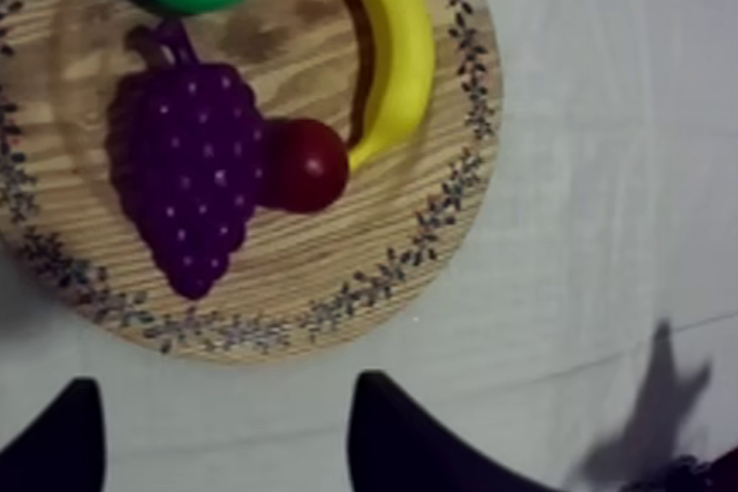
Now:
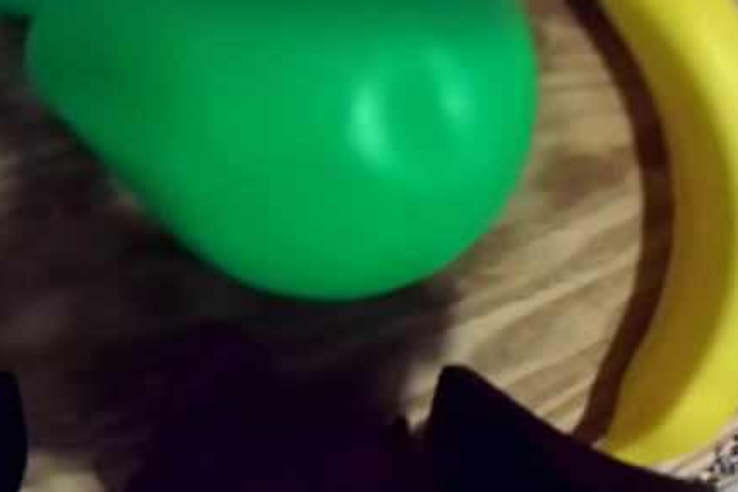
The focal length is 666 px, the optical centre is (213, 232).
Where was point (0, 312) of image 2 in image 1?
[70, 58]
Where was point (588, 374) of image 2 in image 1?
[346, 107]
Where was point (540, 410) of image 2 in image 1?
[325, 122]
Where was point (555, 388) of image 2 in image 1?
[330, 111]
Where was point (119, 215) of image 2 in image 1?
[124, 17]
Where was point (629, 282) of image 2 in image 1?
[356, 61]
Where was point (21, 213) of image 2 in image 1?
[84, 15]
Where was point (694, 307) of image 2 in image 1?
[381, 52]
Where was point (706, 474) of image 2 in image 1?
[448, 182]
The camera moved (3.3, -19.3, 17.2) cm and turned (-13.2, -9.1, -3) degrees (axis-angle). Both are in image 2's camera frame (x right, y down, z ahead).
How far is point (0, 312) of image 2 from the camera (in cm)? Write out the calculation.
Match in image 1: (70, 58)
Lens distortion: too large to triangulate
Depth by eye ≈ 15.0 cm
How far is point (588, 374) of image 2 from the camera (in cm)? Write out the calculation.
Match in image 1: (346, 107)
Lens distortion: too large to triangulate
Depth by eye ≈ 16.5 cm
